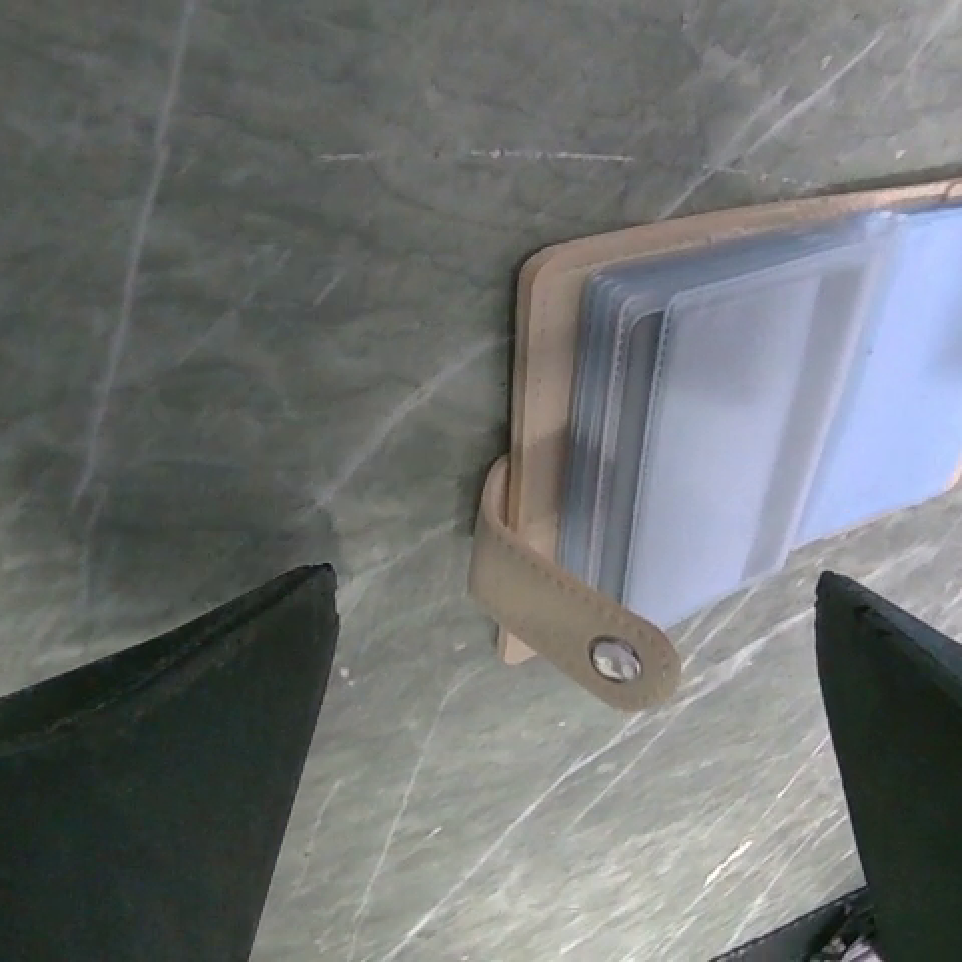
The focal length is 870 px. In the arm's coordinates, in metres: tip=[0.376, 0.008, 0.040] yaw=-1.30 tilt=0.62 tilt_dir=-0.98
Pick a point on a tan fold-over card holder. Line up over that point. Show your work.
Tan fold-over card holder: pixel (558, 620)
Spot straight below the gripper: (571, 587)
Error right in the image ≈ -0.004 m
Error up in the image ≈ -0.004 m
Image right, in the arm's axes = (cos(yaw), sin(yaw)) = (cos(-1.30), sin(-1.30)) = (0.267, -0.964)
Image up, in the arm's axes = (-sin(yaw), cos(yaw)) = (0.964, 0.267)
Move = error right * image right + error up * image up = -0.004 * (0.267, -0.964) + (-0.004) * (0.964, 0.267) = (-0.005, 0.003) m
New position = tip + move = (0.376, 0.008) + (-0.005, 0.003) = (0.371, 0.011) m
Length of the move = sqrt((-0.005)^2 + 0.003^2) = 0.006 m
Lined up to begin with (within 0.02 m)? 0.006 < 0.02, so yes
